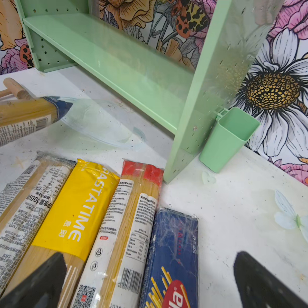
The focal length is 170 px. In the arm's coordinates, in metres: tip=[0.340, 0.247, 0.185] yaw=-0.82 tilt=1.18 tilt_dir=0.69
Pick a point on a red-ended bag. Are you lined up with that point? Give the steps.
Red-ended bag: pixel (122, 226)
Where the gripper would land if lowered vertically: (130, 293)
Gap right in the image ~ -0.017 m
Gap up in the image ~ 0.073 m
Image right, in the arm's axes = (cos(yaw), sin(yaw)) = (cos(-0.82), sin(-0.82)) = (0.682, -0.731)
Image up, in the arm's axes = (-sin(yaw), cos(yaw)) = (0.731, 0.682)
Move = gap right * image right + gap up * image up = -0.017 * (0.682, -0.731) + 0.073 * (0.731, 0.682) = (0.042, 0.062) m
Goal = tip + move = (0.340, 0.247) + (0.042, 0.062) = (0.382, 0.309) m
Distance to move = sqrt(0.042**2 + 0.062**2) = 0.075 m
Lined up (within 0.02 m)? 0.075 >= 0.02, so no
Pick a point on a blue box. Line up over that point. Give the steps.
Blue box: pixel (174, 253)
Where the gripper would land if lowered vertically: (130, 293)
Gap right in the image ~ 0.056 m
Gap up in the image ~ 0.041 m
Image right, in the arm's axes = (cos(yaw), sin(yaw)) = (cos(-0.82), sin(-0.82)) = (0.682, -0.731)
Image up, in the arm's axes = (-sin(yaw), cos(yaw)) = (0.731, 0.682)
Move = gap right * image right + gap up * image up = 0.056 * (0.682, -0.731) + 0.041 * (0.731, 0.682) = (0.068, -0.013) m
Goal = tip + move = (0.340, 0.247) + (0.068, -0.013) = (0.408, 0.234) m
Distance to move = sqrt(0.068**2 + (-0.013)**2) = 0.069 m
Lined up already (within 0.02 m)? 0.069 >= 0.02, so no
